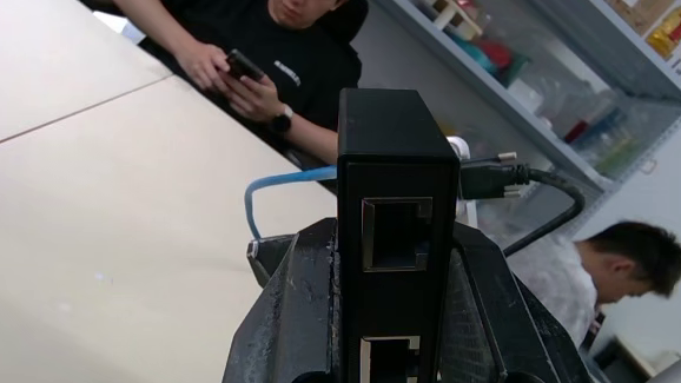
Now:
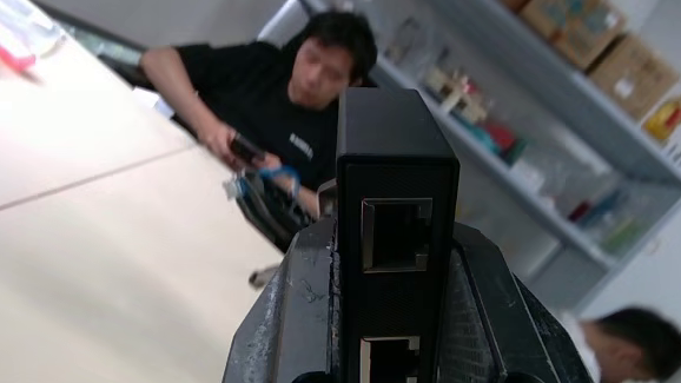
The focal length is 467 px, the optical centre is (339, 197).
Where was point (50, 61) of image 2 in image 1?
out of view
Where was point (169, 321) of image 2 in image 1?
[153, 291]
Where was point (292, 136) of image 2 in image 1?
[277, 62]
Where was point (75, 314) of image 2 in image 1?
[35, 298]
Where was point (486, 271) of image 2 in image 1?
on the gripper
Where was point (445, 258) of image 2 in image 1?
on the gripper
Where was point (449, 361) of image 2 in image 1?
on the gripper
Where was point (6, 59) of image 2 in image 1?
out of view
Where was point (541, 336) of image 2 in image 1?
on the gripper
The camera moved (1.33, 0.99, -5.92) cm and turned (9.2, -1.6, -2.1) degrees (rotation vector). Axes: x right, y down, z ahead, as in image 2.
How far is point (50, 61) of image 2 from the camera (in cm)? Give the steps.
Same point in image 1: out of view, so can't triangulate
Depth: about 55.8 cm
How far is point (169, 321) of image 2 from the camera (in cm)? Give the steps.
Same point in image 1: (153, 291)
Lens distortion: small
With the camera's turn undone = (153, 291) rotated by (-9.2, 1.6, 2.1) degrees = (155, 364)
Disparity in y = 364 - 321 = 43 px
Pixels from centre = 364 - 197 = 167 px
Depth = (focal length * move down - pixels from centre * move ahead) / disparity = (467 * 0.99 - 167 * (-5.92)) / 43 = (462.33 - (-988.64)) / 43 = 1450.97 / 43 = 33.7 cm
